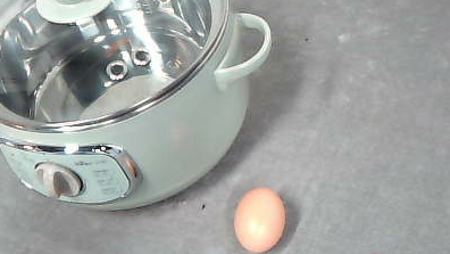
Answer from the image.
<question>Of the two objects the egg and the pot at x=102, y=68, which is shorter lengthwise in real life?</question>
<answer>egg</answer>
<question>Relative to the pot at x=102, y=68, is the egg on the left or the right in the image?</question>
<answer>right</answer>
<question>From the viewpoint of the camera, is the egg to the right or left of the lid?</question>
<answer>right</answer>
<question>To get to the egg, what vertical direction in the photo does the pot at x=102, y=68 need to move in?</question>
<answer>down</answer>
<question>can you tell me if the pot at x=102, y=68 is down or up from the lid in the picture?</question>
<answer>down</answer>
